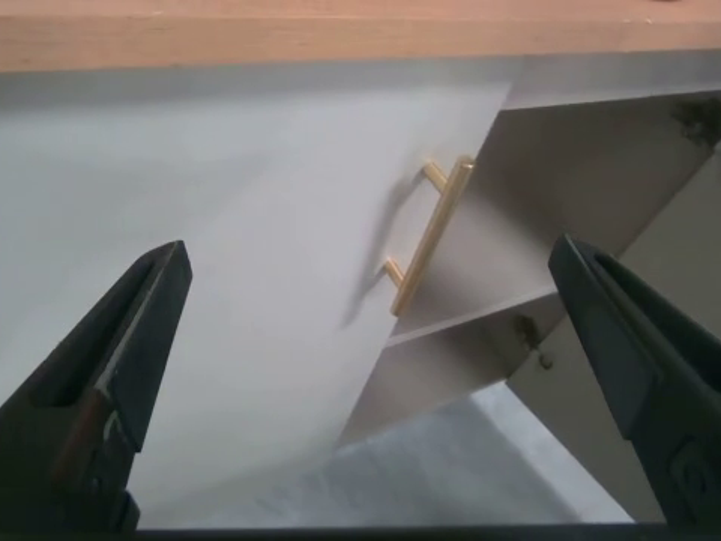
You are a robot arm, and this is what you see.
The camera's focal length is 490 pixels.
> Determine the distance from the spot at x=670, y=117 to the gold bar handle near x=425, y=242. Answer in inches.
17.6 inches
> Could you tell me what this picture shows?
A dark two-fingered gripper is in front of a white cabinet with a gold handle on one door, an open, empty-looking compartment beside it and a wooden edge along the top.
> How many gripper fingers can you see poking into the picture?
Two gripper fingers are visible.
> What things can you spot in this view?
White cabinet doors, bar handle, shelf, hinges, wooden edge, gripper fingers
